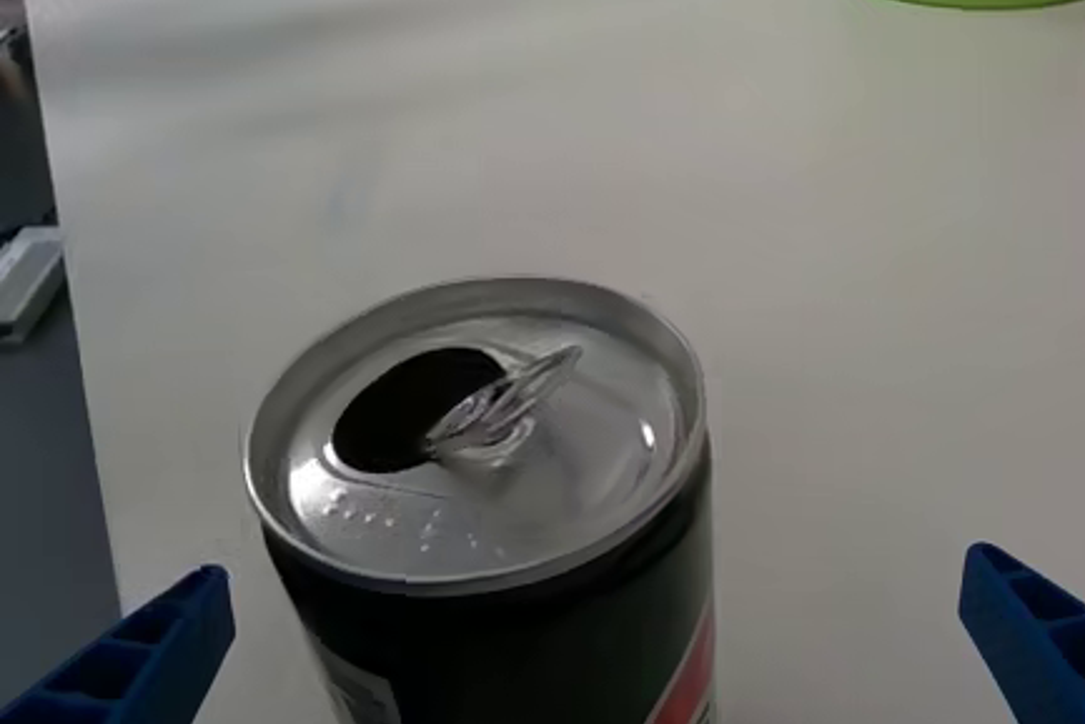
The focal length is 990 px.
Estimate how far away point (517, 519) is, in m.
0.099
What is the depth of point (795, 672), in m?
0.195
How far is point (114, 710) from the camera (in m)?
0.106
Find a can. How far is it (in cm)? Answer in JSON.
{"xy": [499, 562], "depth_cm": 9.5}
